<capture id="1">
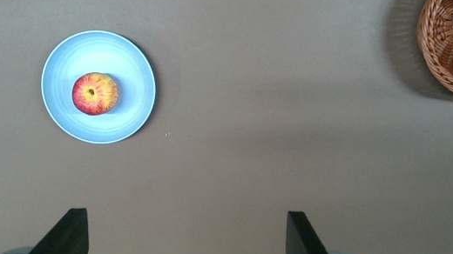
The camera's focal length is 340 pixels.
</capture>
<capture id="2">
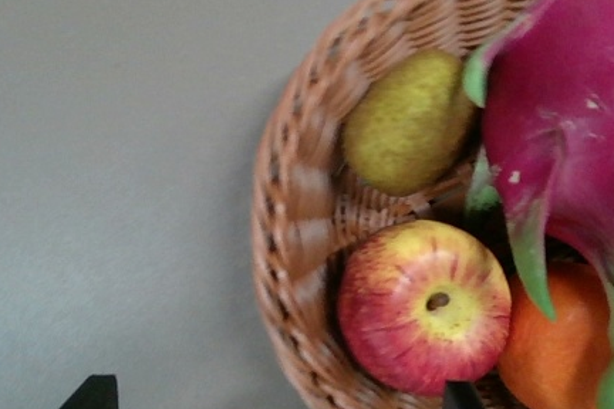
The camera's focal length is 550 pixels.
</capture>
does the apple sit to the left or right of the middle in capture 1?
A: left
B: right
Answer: A
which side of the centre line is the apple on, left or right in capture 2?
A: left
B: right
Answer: B
